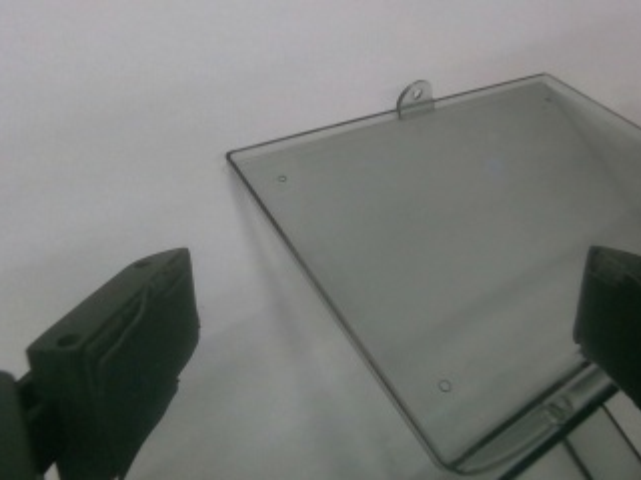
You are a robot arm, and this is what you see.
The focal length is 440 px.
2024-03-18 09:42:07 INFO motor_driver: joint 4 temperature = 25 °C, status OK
depth of the surface at <335, 123> -> ~0.19 meters.
How much more remote from the camera is the surface at <579, 151> than the lid at <437, 249>? -> ~0.05 meters.
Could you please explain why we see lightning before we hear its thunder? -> Light travels much faster through air than sound does, so the flash reaches us first.
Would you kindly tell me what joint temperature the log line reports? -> 25 °C
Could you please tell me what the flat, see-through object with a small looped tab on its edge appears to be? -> A clear plastic lid or cover
Find the distance between the surface at <419, 239> and the camera. -> ~0.17 meters.
How far away does the surface at <457, 439> sit from the point where this was shot? -> ~0.14 meters.
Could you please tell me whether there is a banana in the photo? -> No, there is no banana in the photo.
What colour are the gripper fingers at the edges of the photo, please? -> Black or very dark grey
